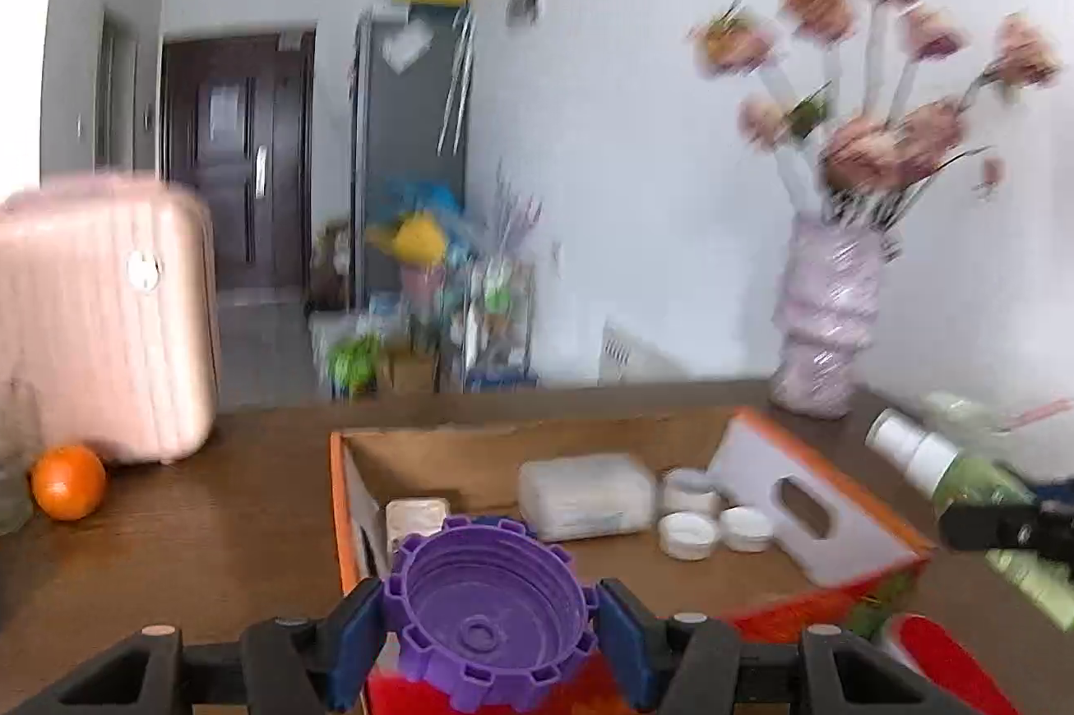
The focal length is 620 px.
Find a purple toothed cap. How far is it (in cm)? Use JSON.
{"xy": [490, 625], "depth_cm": 14.7}
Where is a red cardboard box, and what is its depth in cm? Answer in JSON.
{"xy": [860, 592], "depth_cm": 27.9}
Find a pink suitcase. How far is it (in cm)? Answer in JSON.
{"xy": [62, 321], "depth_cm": 39.6}
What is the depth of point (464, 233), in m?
2.381
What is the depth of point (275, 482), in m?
0.477
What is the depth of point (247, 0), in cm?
337.5
